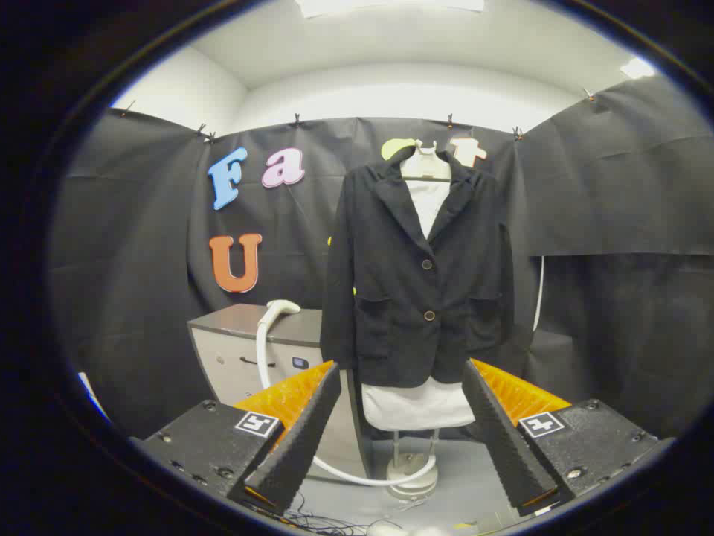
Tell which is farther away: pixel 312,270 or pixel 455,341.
pixel 312,270
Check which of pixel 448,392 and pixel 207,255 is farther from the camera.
pixel 207,255
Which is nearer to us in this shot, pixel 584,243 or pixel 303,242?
pixel 584,243
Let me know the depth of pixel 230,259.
104.3 centimeters
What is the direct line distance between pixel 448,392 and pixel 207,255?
121.2 centimeters
